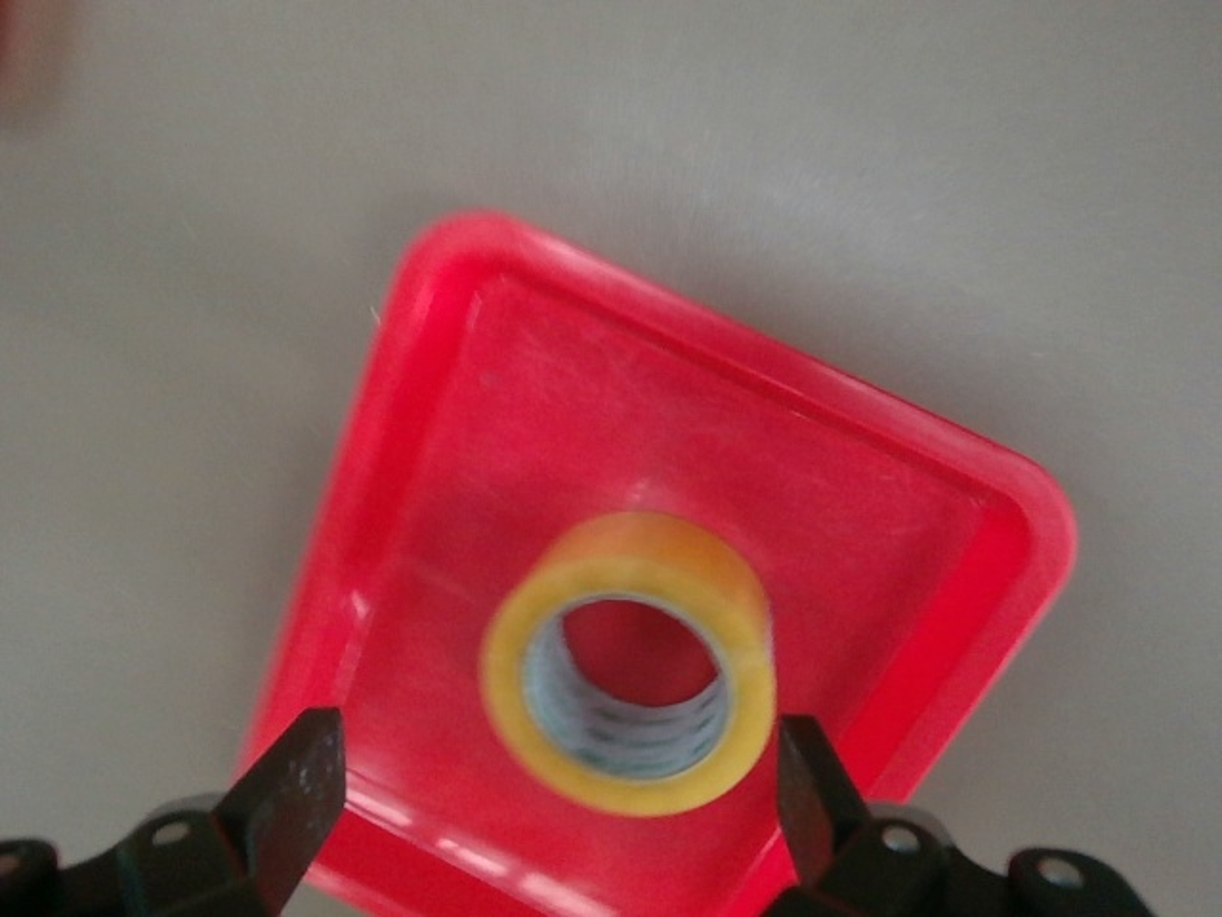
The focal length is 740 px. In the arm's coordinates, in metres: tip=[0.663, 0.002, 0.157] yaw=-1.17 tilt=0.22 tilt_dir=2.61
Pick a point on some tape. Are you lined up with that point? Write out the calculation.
Tape: pixel (631, 660)
Going straight down, the gripper lands at: (637, 550)
Gap right in the picture ≈ -0.010 m
Gap up in the picture ≈ -0.070 m
Picture right, in the arm's axes = (cos(yaw), sin(yaw)) = (cos(-1.17), sin(-1.17)) = (0.390, -0.921)
Picture up, in the arm's axes = (-sin(yaw), cos(yaw)) = (0.921, 0.390)
Move = gap right × picture right + gap up × picture up = -0.010 × (0.390, -0.921) + (-0.070) × (0.921, 0.390) = (-0.068, -0.018) m
New position = tip + move = (0.663, 0.002) + (-0.068, -0.018) = (0.595, -0.016) m
Length of the move = √((-0.068)² + (-0.018)²) = 0.070 m
Lined up (within 0.02 m)? 0.070 ≥ 0.02, so no
